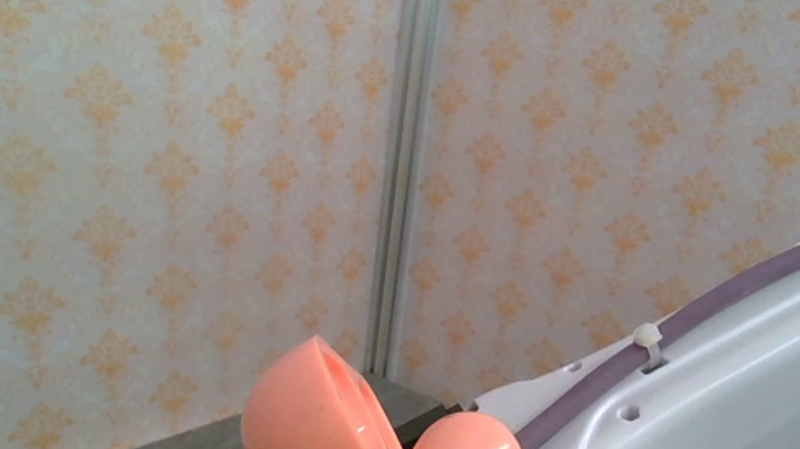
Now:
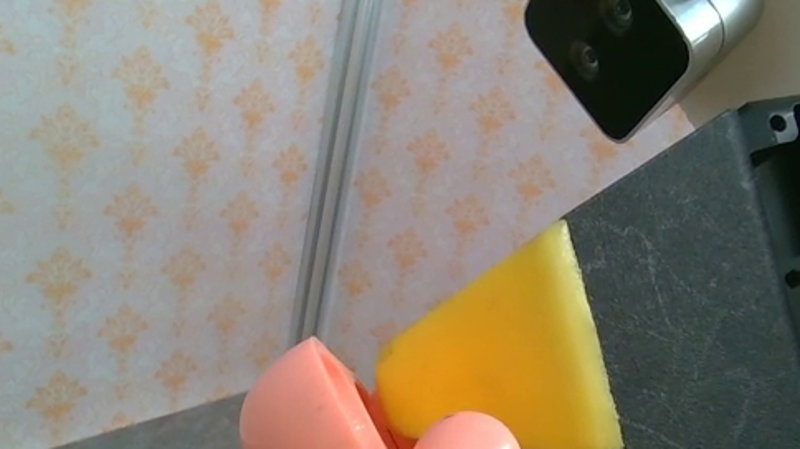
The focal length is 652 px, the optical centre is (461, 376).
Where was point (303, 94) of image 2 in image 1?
[369, 110]
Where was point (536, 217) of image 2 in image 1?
[589, 206]
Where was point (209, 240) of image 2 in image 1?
[293, 248]
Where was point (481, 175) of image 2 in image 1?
[536, 171]
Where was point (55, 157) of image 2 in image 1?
[164, 186]
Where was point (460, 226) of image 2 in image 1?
[519, 220]
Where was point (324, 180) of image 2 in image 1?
[392, 186]
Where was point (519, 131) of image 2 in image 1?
[570, 127]
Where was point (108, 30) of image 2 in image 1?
[202, 74]
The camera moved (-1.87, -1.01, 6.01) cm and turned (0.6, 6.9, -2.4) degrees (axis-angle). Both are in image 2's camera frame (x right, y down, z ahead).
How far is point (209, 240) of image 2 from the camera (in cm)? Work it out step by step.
In image 1: (293, 248)
Lens distortion: small
Corrected for the turn = (293, 248) rotated by (-0.6, -6.9, 2.4) degrees = (212, 241)
Parallax in x = 212 - 209 = 3 px, too small to triangulate
Estimated depth: about 73.6 cm
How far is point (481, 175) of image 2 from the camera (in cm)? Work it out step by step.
In image 1: (536, 171)
Lens distortion: small
Corrected for the turn = (536, 171) rotated by (-0.6, -6.9, 2.4) degrees = (465, 182)
Parallax in x = 465 - 481 = -16 px
Pixels from centre = 465 - 461 = 4 px
Depth = (focal length * move right - pixels from centre * move ahead) / parallax = (652 * (-1.87) - 4 * 6.01) / (-16) = (-1219.24 - 24.04) / (-16) = -1243.28 / (-16) = 77.7 cm
